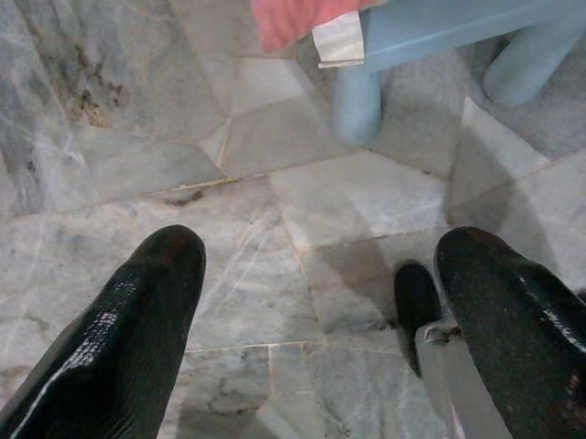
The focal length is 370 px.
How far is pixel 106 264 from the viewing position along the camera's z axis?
0.76 meters

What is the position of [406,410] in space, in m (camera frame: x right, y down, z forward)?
(0.186, 0.326, 0.645)

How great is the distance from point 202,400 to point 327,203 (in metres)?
0.44

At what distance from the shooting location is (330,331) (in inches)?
26.45

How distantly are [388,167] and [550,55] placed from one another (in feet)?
0.90

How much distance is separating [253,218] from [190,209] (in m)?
0.13

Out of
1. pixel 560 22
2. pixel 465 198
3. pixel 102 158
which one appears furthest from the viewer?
pixel 102 158

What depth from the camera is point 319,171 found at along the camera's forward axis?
0.68 meters

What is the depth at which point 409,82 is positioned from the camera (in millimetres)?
659

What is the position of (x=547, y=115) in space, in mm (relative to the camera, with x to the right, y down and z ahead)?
(415, -176, 622)

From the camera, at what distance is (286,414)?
0.68m

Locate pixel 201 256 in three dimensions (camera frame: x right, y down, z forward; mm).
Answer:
(-26, 10, 101)

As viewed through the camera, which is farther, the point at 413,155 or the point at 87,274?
the point at 87,274

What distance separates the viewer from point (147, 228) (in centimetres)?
74.6

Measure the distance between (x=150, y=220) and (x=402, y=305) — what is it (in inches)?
19.82

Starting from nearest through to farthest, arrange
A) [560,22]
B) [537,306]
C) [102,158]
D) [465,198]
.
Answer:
[537,306]
[560,22]
[465,198]
[102,158]

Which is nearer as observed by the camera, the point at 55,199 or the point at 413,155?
the point at 413,155

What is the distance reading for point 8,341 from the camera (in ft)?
2.65

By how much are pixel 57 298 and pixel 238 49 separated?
0.64 metres

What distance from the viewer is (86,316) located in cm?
6.2

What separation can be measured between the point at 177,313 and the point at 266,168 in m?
0.63

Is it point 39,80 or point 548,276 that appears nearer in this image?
point 548,276

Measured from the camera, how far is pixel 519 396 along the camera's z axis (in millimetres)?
69
